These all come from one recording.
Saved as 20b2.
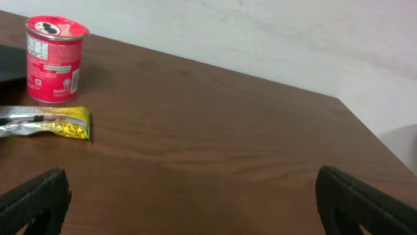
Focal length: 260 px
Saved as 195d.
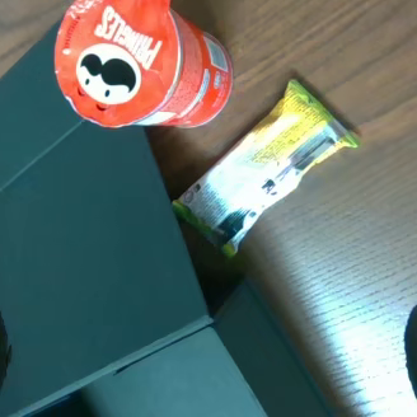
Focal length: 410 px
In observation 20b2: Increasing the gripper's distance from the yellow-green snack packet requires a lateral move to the right.
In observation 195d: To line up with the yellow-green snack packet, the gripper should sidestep right.
